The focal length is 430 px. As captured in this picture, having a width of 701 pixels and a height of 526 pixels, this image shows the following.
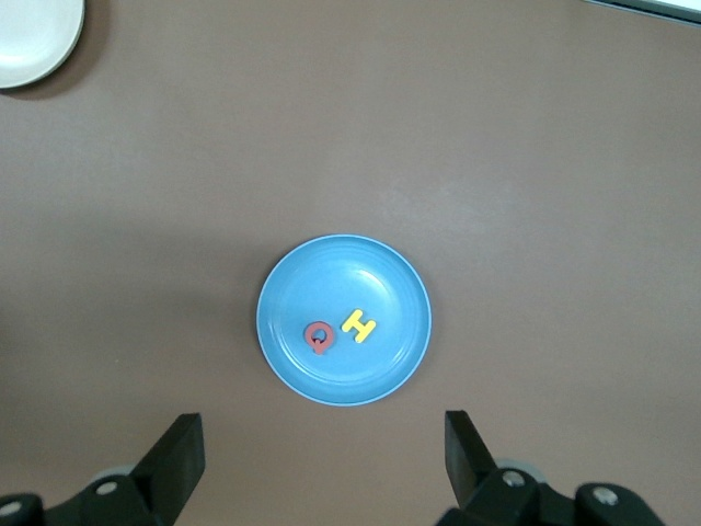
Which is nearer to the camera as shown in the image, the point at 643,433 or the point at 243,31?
the point at 243,31

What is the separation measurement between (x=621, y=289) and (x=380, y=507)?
0.394 metres

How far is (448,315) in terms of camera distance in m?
0.502

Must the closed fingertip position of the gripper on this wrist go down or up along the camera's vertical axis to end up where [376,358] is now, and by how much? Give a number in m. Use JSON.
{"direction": "down", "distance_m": 0.051}

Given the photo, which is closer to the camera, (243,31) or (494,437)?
(243,31)

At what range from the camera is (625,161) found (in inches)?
19.26

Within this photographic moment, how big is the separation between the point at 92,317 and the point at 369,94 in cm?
42.0

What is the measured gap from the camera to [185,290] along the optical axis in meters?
0.501

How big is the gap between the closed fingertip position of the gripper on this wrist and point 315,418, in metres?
0.372

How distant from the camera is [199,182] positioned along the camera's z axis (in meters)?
0.493

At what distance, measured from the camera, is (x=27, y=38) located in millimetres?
475

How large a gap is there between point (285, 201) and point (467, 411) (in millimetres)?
332

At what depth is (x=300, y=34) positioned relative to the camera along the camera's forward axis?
480 mm

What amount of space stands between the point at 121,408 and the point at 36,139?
33.3 centimetres

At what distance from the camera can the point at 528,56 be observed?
1.579 ft

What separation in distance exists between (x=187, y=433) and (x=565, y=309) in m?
0.477

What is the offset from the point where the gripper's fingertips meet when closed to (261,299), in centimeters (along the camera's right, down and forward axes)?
(-9.2, -2.0, 31.3)

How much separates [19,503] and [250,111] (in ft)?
1.491

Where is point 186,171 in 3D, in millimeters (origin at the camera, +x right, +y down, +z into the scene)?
(-193, -109, 492)

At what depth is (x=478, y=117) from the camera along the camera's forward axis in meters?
0.487

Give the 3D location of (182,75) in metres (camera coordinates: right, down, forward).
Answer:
(-0.196, -0.218, 0.483)

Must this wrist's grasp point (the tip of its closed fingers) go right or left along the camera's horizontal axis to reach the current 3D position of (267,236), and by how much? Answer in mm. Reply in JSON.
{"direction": "left", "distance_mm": 89}

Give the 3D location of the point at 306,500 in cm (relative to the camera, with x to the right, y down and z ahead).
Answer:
(-5.8, 29.1, 52.0)

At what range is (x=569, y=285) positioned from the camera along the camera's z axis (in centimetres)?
49.9
